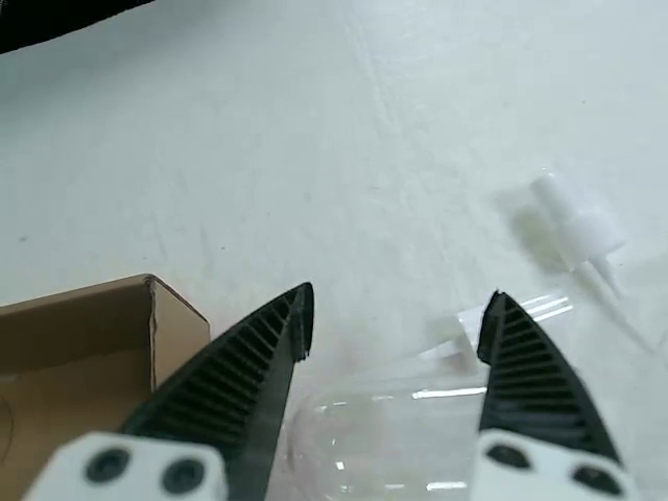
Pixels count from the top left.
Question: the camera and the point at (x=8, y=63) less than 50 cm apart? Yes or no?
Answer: Yes

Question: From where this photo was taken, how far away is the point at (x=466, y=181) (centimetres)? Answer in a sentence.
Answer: The depth of the point at (x=466, y=181) is 24.1 cm.

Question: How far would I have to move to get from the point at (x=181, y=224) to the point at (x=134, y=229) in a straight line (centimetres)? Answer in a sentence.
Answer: From the point at (x=181, y=224) to the point at (x=134, y=229) it is 2.7 cm.

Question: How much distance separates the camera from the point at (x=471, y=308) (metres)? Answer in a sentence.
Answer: The point at (x=471, y=308) has a depth from the camera of 0.206 m.

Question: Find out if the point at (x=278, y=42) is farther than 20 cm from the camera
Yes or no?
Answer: Yes

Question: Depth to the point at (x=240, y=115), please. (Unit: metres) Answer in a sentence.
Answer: The estimated depth of the point at (x=240, y=115) from the camera is 0.292 m.

